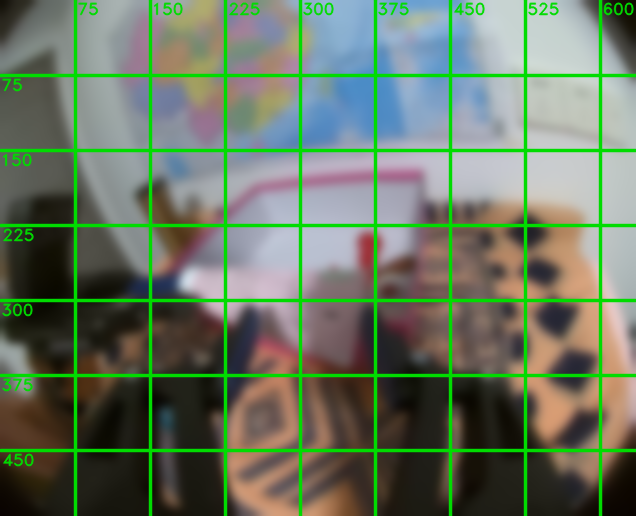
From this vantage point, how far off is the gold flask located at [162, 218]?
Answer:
From the lens, the gold flask located at [162, 218] is about 0.461 m away.
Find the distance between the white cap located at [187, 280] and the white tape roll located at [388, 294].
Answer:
The direct distance between the white cap located at [187, 280] and the white tape roll located at [388, 294] works out to 0.222 m.
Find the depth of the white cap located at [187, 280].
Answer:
From the lens, the white cap located at [187, 280] is about 0.173 m away.
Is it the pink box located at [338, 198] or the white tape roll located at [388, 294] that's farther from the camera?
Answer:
In terms of distance to the camera, between the pink box located at [338, 198] and the white tape roll located at [388, 294] the larger belongs to the pink box.
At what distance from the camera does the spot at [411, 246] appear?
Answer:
The range from the camera to the spot at [411, 246] is 0.344 m.
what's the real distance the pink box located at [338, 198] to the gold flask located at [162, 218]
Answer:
Straight-line distance, the pink box located at [338, 198] to the gold flask located at [162, 218]: 0.385 m.
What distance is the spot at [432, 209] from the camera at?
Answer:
The spot at [432, 209] sits 0.337 m from the camera.
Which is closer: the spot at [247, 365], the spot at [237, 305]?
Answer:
Out of the spot at [247, 365] and the spot at [237, 305], closest to the camera is the spot at [247, 365].
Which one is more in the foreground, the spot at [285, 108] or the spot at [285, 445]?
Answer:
Between the spot at [285, 445] and the spot at [285, 108], the nearer to the camera turns out to be the spot at [285, 445].
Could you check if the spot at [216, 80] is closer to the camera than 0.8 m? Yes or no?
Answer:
Yes
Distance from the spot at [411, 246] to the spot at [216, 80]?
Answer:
Measured point to point, the spot at [216, 80] and the spot at [411, 246] are 0.465 m apart.
